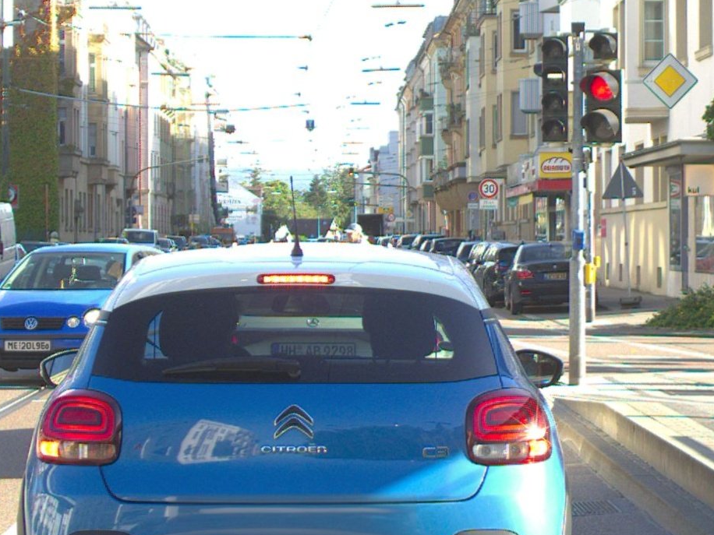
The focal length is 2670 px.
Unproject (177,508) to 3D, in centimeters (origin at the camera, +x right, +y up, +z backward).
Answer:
(-52, -70, -775)

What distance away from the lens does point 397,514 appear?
777 cm

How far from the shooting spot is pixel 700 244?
6044 centimetres

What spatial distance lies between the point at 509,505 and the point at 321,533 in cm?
56

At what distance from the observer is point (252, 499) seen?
25.5ft

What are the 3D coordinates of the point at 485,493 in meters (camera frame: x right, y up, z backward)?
(0.37, -0.65, -7.77)

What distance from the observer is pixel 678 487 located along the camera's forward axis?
48.6 feet

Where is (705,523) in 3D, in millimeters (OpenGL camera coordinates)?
(1697, -1244, -13028)

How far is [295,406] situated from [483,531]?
66 cm

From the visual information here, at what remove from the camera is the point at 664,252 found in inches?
2612

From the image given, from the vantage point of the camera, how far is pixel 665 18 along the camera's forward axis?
61.0 m

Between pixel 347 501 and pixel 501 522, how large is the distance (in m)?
0.45

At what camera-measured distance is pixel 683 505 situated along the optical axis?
14.0 metres

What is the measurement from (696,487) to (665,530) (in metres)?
1.12

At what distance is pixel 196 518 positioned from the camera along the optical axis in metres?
7.71

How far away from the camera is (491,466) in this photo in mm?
7810
